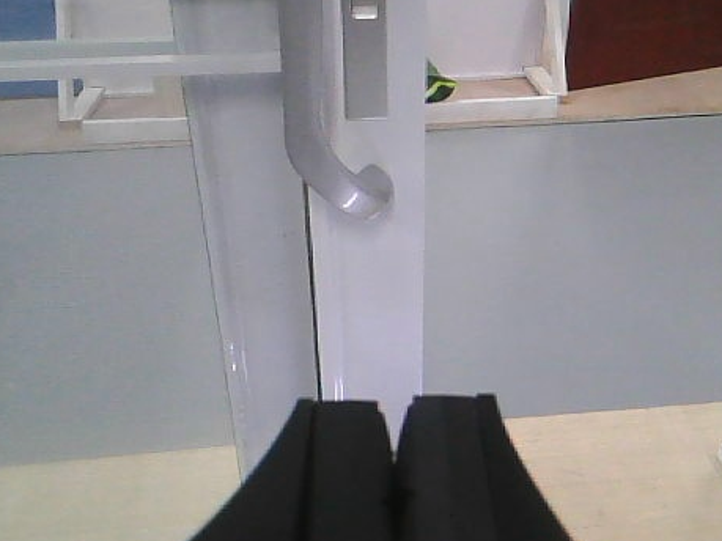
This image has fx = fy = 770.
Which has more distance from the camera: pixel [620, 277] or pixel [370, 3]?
pixel [620, 277]
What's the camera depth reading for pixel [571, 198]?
2.203m
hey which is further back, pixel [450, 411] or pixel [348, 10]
pixel [348, 10]
